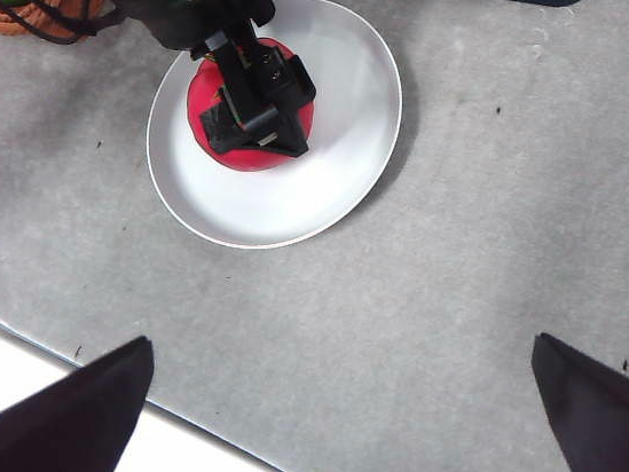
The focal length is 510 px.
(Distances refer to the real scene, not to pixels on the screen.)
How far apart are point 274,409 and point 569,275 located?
0.192 metres

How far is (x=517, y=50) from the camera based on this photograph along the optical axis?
32.8 centimetres

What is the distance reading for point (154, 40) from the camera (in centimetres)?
42.6

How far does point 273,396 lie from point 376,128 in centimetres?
18.4

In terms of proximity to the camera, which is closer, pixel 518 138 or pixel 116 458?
pixel 116 458

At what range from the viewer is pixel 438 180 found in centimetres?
32.4

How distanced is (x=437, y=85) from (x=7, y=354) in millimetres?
363

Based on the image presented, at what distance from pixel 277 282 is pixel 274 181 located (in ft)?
0.229

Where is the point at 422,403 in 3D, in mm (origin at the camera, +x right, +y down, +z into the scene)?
(62, 96, 296)

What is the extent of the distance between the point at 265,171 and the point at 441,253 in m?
0.134

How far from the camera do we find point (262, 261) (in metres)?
0.348

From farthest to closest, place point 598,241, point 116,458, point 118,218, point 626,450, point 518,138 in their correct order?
point 118,218 > point 518,138 > point 598,241 > point 116,458 > point 626,450

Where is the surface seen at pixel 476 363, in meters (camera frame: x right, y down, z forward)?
(0.092, 0.073, 0.292)

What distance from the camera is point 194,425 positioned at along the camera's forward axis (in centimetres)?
33.8

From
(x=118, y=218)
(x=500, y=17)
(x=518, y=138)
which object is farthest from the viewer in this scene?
(x=118, y=218)

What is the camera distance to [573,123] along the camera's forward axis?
30.6 centimetres

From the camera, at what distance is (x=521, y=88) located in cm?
32.1

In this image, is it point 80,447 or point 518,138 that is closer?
point 80,447

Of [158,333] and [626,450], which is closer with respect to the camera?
[626,450]

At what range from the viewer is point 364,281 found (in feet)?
1.060

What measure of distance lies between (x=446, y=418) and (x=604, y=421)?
21.1 cm

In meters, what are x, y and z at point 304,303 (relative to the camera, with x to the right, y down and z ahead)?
(-0.007, 0.043, 0.332)

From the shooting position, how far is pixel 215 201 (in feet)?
1.199
